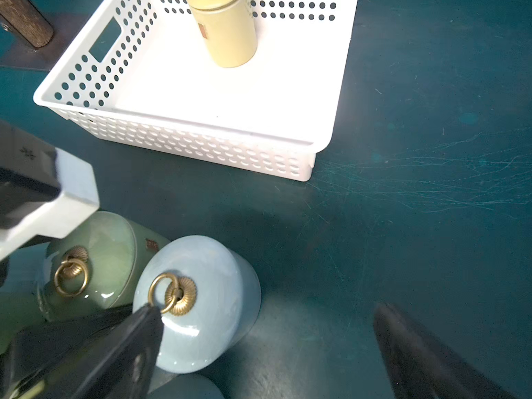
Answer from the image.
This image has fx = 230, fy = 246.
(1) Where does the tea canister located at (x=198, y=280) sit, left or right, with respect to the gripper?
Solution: left
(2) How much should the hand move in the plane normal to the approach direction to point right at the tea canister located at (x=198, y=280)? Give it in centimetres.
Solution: left: 4.6 cm, down: 3.5 cm
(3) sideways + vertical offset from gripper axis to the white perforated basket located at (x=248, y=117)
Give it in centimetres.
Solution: left: 2.3 cm, up: 3.1 cm
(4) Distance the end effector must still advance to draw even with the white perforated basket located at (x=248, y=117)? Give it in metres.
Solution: 0.270 m
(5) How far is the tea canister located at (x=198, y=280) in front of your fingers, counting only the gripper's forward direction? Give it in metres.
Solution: 0.056 m
